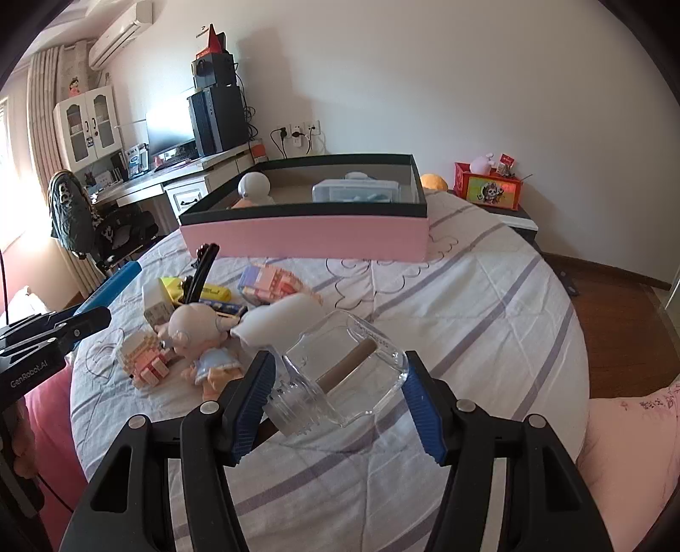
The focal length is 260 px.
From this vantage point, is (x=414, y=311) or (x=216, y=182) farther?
(x=216, y=182)

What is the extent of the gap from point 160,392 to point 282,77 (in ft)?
5.107

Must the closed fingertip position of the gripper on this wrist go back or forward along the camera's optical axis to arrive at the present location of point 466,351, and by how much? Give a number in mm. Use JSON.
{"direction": "forward", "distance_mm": 28}

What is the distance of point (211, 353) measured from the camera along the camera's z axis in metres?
0.151

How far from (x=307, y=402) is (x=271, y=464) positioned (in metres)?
0.054

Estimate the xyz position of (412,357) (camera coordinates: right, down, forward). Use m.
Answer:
(0.034, 0.029, 0.108)

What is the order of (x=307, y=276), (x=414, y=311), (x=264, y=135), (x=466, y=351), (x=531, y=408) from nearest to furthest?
1. (x=531, y=408)
2. (x=466, y=351)
3. (x=414, y=311)
4. (x=307, y=276)
5. (x=264, y=135)

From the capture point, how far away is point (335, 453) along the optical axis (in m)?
0.118

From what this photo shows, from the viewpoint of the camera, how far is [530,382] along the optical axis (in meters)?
0.127

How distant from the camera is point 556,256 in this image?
4.225ft

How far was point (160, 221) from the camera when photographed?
1988 mm

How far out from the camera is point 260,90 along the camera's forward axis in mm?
1130

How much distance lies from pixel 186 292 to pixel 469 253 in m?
0.268

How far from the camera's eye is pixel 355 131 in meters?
1.211

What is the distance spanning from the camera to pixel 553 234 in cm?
121.5

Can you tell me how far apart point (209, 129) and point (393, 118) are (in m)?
0.943

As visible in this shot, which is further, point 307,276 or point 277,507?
point 307,276

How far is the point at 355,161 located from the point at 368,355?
1.268ft

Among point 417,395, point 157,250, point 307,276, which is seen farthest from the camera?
point 157,250

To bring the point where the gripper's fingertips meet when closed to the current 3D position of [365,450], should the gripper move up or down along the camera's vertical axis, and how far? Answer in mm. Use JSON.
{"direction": "down", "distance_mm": 47}

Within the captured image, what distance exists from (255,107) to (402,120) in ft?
2.745

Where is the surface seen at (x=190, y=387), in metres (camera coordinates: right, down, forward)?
(-0.101, 0.068, 0.155)

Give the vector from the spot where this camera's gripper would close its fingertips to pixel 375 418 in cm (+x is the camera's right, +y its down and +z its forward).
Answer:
(2.1, 3.4, 0.3)

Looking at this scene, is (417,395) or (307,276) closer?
(417,395)

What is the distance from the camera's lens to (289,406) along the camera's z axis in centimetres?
9.9

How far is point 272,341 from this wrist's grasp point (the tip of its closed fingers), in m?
0.036

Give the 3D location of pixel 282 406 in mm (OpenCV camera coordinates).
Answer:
(-21, 47, 98)
